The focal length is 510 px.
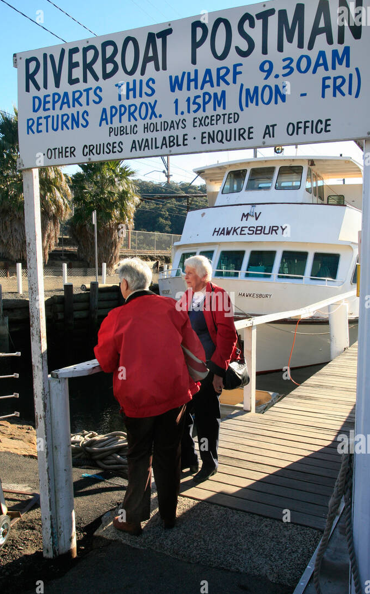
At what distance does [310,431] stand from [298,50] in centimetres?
357

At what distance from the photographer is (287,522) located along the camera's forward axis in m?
3.07

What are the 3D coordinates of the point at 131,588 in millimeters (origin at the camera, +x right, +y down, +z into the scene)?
(-273, 1476, 2485)

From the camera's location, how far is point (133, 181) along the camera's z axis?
97.4ft

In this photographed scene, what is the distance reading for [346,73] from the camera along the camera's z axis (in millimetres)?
2120

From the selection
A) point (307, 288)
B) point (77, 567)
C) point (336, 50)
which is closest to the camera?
point (336, 50)

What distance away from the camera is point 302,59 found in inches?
88.5

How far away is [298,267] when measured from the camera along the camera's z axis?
454 inches

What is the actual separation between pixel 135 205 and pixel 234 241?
1735cm

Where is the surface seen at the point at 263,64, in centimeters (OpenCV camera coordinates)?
(36, -105, 235)

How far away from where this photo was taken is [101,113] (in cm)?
278

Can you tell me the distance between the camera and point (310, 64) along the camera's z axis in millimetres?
2236

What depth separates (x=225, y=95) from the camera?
8.00 ft

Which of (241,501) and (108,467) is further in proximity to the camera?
(108,467)

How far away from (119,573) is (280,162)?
1177 cm

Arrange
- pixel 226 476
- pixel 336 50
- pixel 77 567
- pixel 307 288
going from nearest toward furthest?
pixel 336 50 < pixel 77 567 < pixel 226 476 < pixel 307 288

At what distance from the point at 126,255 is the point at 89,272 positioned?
3935 mm

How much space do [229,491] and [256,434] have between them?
1.30 m

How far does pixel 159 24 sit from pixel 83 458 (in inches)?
128

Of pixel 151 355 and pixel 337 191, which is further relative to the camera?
pixel 337 191

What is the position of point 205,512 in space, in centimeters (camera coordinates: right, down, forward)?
(14, 141, 324)

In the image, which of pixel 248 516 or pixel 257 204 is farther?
pixel 257 204

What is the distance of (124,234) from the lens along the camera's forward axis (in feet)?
79.9
